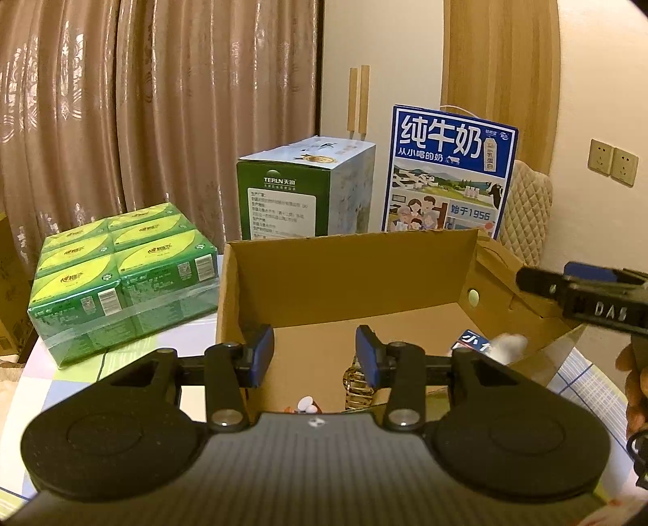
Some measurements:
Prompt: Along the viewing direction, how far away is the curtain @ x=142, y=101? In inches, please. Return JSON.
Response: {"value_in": 37.7}

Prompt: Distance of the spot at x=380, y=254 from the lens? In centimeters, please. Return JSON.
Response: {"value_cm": 35.4}

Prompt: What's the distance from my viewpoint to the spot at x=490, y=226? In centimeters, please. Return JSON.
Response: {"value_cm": 48.4}

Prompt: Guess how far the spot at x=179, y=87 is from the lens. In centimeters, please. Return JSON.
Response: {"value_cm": 102.9}

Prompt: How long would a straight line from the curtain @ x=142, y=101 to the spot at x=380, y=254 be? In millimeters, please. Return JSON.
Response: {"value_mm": 1171}

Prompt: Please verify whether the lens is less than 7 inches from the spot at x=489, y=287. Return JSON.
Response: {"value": false}

